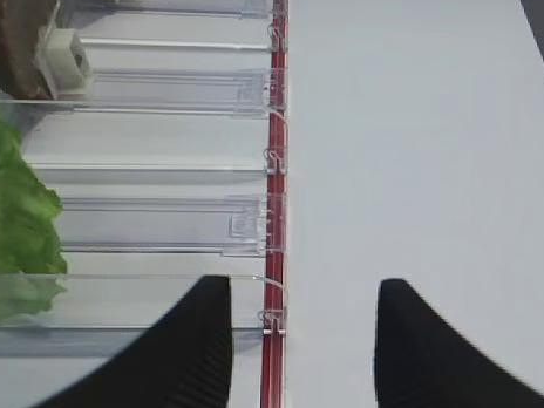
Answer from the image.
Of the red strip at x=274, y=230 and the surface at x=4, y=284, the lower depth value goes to the surface at x=4, y=284.
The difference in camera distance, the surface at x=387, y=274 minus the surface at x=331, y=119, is -6.9cm.
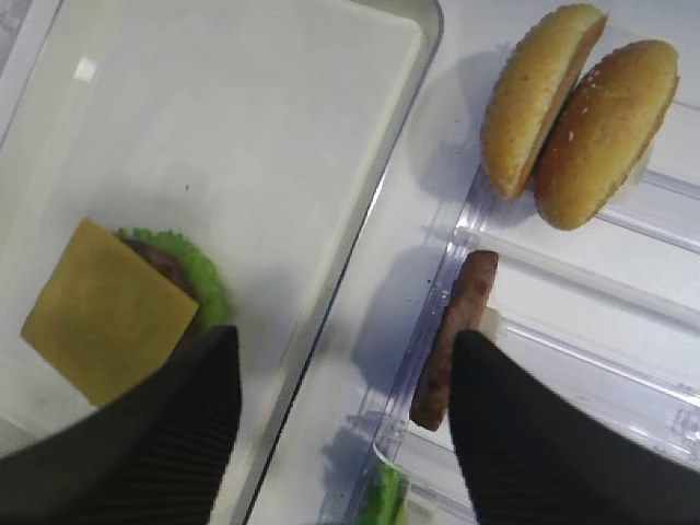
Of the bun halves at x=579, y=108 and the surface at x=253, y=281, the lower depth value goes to the bun halves at x=579, y=108.
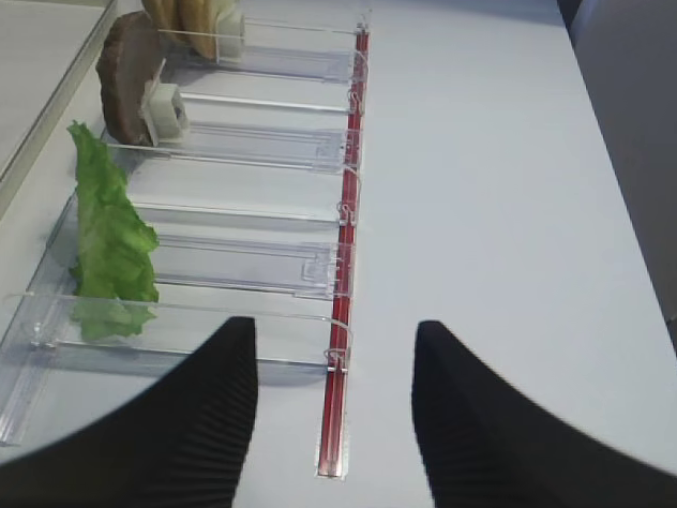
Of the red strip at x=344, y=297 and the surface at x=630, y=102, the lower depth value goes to the red strip at x=344, y=297.
